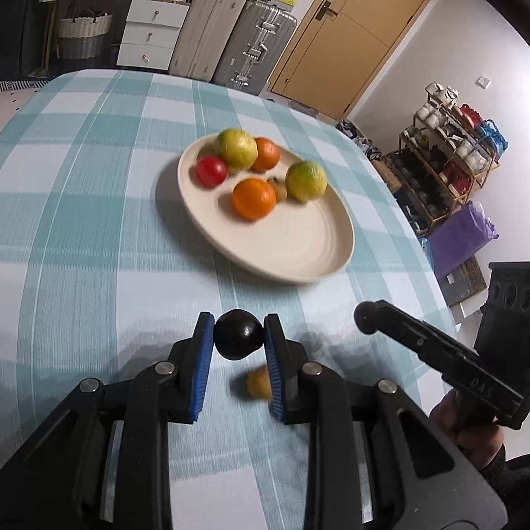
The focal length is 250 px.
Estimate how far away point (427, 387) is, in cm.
22.0
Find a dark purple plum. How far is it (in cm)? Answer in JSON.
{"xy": [238, 339], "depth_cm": 11.3}
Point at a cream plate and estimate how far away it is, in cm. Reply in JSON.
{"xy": [298, 244], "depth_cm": 25.1}
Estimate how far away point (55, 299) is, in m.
0.137
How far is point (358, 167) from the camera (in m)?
0.461
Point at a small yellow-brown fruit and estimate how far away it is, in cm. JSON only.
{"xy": [258, 382], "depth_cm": 14.3}
